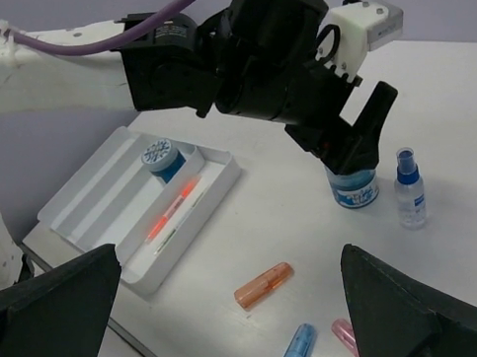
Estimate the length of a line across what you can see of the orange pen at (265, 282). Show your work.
True span ≈ 8.3 cm
Edges: (238, 302), (289, 265)
Span in pixels = √((289 - 238)² + (302 - 265)²) = 63 px
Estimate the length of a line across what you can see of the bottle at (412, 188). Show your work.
True span ≈ 2.9 cm
Edges: (395, 190), (422, 187)
Span in pixels = √((422 - 395)² + (190 - 187)²) = 27 px
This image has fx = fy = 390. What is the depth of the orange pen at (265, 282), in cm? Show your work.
Distance from the camera = focal length · true span / span in pixels = 390 · 8.3 / 63 = 51.4 cm
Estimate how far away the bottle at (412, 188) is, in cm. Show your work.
Distance from the camera = focal length · true span / span in pixels = 390 · 2.9 / 27 = 41.9 cm
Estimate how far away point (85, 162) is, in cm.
90.6
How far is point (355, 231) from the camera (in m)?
0.52
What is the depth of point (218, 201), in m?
0.64
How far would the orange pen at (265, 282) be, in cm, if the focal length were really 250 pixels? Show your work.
Distance from the camera = focal length · true span / span in pixels = 250 · 8.3 / 63 = 32.9 cm
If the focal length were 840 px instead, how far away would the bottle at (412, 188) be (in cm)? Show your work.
Distance from the camera = focal length · true span / span in pixels = 840 · 2.9 / 27 = 90.2 cm
